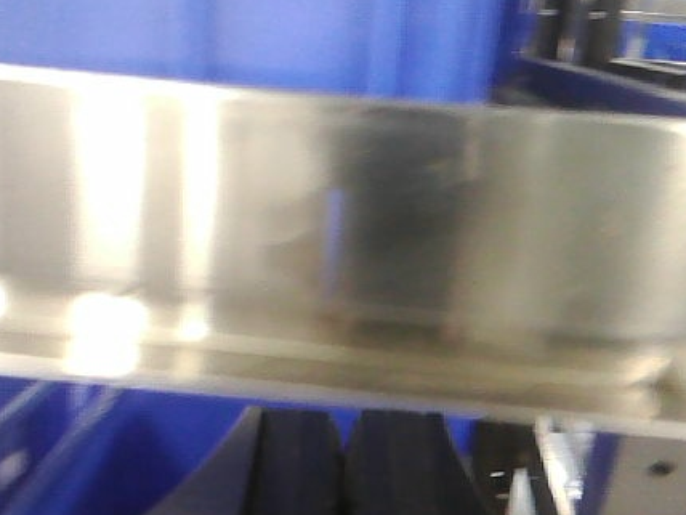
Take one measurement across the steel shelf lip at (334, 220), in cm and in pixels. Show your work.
Actual span ≈ 9.6 cm
Edge pixels: (318, 392), (346, 96)
Span in pixels = sqrt((346 - 318)^2 + (392 - 96)^2) = 297 px
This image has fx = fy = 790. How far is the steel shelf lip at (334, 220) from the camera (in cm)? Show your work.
Depth = focal length * actual span / span in pixels = 790 * 9.6 / 297 = 25.5 cm
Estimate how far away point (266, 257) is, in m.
0.243
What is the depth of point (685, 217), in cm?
24.3
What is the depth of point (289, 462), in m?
0.106
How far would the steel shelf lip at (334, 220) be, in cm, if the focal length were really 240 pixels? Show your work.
Depth = focal length * actual span / span in pixels = 240 * 9.6 / 297 = 7.8 cm
